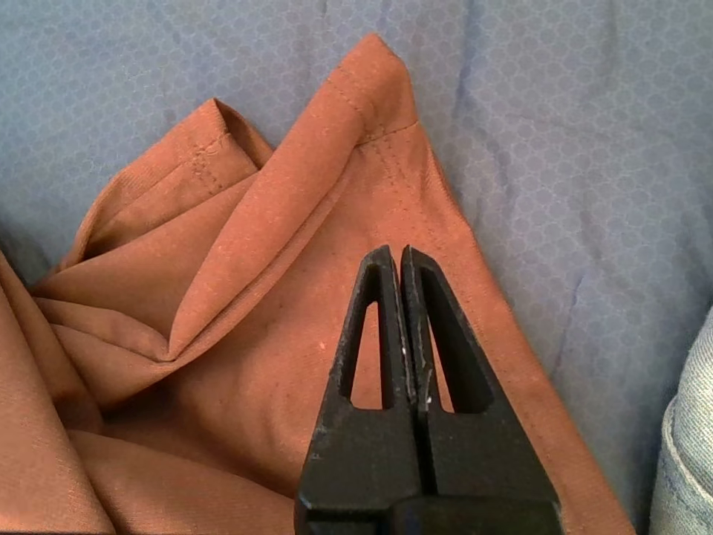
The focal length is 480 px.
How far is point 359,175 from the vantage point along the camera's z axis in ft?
0.612

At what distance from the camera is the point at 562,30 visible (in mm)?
214

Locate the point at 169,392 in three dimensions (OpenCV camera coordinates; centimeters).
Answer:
(-7.7, 5.2, 19.7)

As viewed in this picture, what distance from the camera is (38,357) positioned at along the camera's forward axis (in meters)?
0.185

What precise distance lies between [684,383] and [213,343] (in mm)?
180

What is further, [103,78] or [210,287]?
[103,78]

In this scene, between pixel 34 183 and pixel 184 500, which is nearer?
pixel 184 500

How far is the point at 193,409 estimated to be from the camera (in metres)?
0.193

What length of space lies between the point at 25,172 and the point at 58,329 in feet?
0.335

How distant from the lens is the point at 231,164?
20.2 centimetres

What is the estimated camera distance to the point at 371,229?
0.189 m

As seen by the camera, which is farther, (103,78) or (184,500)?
(103,78)

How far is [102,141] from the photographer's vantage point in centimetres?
24.1

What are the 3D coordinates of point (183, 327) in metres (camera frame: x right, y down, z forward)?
(-0.063, 0.022, 0.175)

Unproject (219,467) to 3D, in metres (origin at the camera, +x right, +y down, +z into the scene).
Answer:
(-0.054, 0.079, 0.188)

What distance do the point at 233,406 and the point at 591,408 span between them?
14.6 cm

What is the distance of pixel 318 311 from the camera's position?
19.1cm

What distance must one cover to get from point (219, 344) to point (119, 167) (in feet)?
0.370

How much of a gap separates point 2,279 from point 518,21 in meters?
0.251

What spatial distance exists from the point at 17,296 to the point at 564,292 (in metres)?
0.228

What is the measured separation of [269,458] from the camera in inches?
7.26
